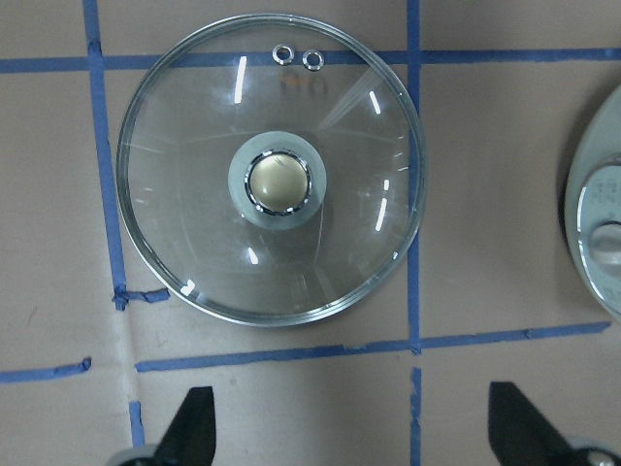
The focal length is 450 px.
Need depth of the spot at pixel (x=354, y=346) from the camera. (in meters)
About 0.382 m.
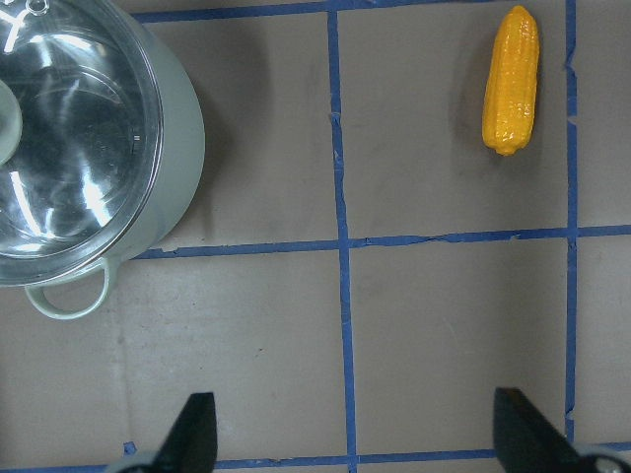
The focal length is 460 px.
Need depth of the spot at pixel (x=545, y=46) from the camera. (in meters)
About 0.450 m.
